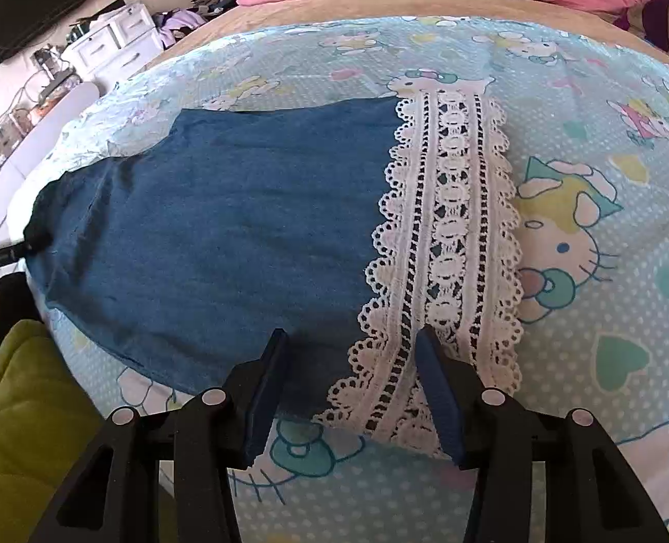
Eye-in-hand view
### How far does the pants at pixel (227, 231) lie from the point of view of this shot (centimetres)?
16.6 cm

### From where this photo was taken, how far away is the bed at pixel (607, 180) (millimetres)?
132 mm

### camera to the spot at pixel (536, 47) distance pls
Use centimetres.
23.9 cm

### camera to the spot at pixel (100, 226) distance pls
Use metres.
0.219 m

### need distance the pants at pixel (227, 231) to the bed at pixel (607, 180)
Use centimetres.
22.8 cm

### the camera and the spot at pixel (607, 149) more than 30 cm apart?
no

